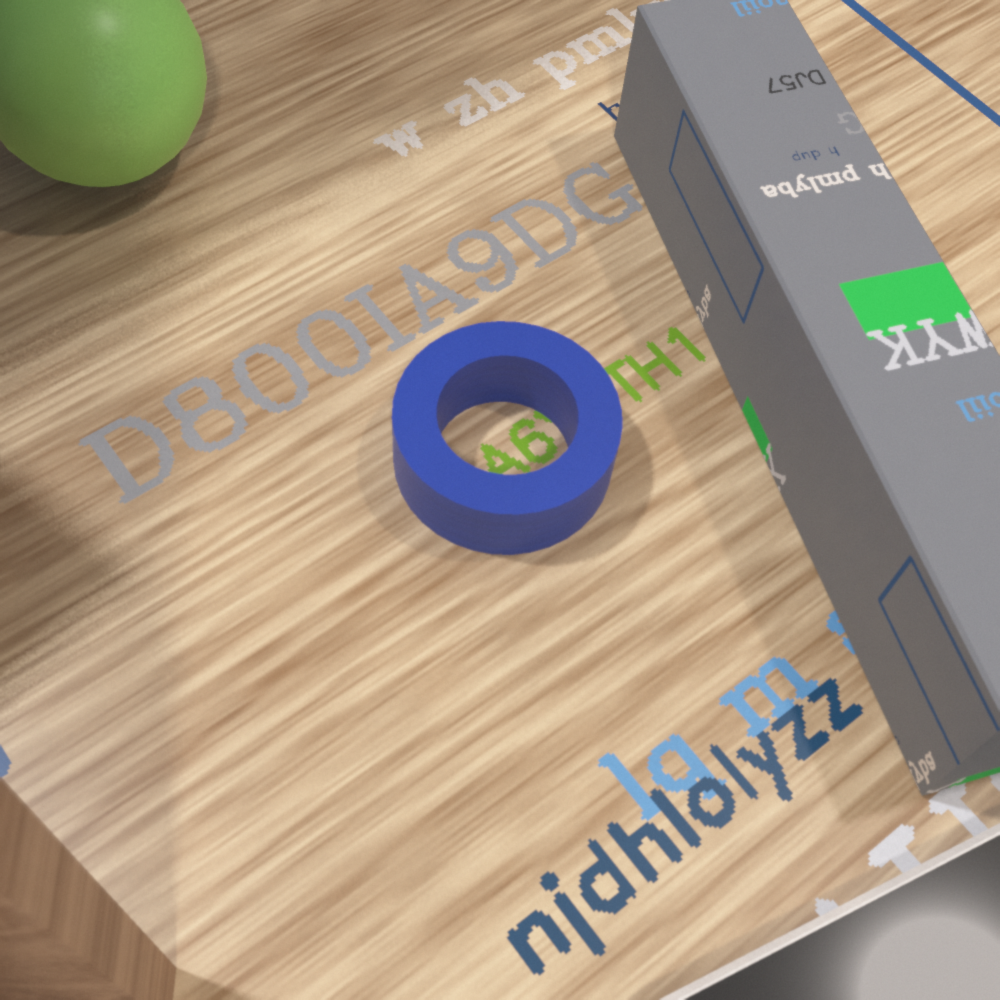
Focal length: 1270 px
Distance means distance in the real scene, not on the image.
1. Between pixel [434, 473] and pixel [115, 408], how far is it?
83 mm
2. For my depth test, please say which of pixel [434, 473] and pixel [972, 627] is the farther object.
pixel [434, 473]
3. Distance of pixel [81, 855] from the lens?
251 mm
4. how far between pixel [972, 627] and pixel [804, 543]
62 mm
